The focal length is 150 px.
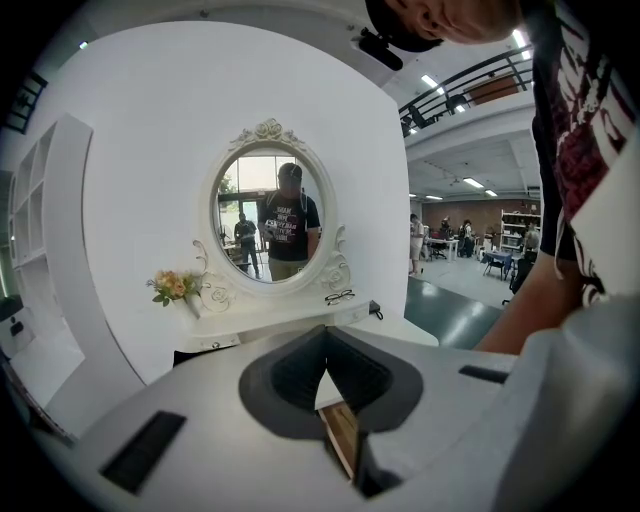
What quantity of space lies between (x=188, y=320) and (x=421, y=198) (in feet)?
21.595

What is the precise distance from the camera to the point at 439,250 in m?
4.768

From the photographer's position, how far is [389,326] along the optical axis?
0.568 m

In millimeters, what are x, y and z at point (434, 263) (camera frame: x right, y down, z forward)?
(3752, 333, 4367)

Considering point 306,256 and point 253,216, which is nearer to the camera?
point 253,216

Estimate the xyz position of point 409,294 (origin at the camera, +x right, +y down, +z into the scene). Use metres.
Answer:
(1.625, 0.765, 2.535)

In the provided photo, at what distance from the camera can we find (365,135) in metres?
0.641

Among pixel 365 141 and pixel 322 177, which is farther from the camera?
pixel 365 141

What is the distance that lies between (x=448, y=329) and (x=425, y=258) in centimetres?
393.1

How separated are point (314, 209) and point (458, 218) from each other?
6.423 meters

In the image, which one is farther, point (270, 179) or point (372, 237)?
point (372, 237)

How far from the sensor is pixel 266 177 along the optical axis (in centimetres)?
54.0

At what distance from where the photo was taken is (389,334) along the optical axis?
525 millimetres

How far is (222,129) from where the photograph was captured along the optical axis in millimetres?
411

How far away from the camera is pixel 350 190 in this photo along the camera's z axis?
25.74 inches

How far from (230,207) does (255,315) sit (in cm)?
43.4

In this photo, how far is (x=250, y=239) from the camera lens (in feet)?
1.859
